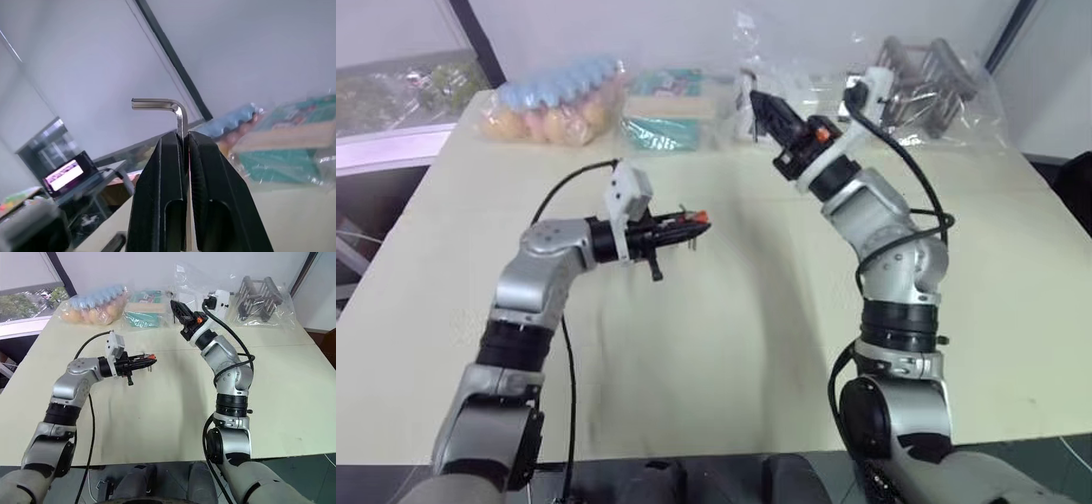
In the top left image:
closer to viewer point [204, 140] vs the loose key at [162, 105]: point [204, 140]
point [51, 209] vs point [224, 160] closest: point [224, 160]
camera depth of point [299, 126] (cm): 37.2
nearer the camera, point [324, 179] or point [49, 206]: point [49, 206]
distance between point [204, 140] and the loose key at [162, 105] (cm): 3.6
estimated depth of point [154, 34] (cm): 93.6
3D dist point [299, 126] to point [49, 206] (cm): 38.8
